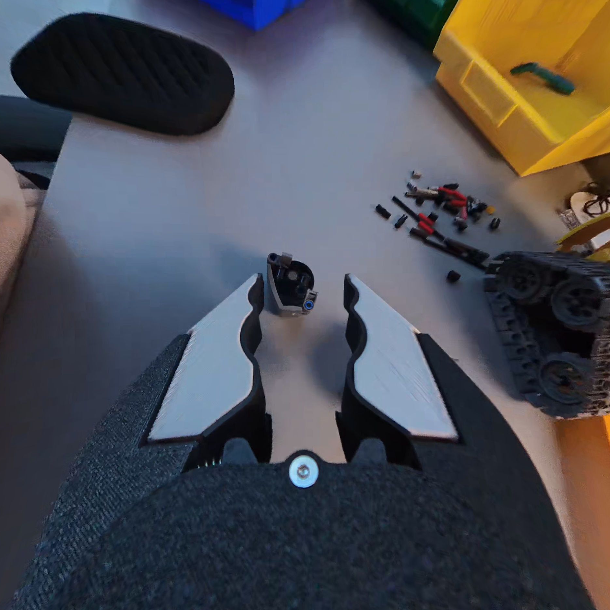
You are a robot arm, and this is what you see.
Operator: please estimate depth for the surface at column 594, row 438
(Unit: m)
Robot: Its depth is about 0.198 m.
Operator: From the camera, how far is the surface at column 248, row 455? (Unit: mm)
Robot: The camera is 58 mm from the surface at column 248, row 455.
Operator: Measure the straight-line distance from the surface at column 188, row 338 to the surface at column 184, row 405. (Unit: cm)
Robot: 2.8 cm or so.
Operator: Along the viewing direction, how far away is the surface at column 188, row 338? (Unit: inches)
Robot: 3.6 in from the camera.
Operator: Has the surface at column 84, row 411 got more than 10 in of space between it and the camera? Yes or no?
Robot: No.
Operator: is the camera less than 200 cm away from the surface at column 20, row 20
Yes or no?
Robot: Yes.
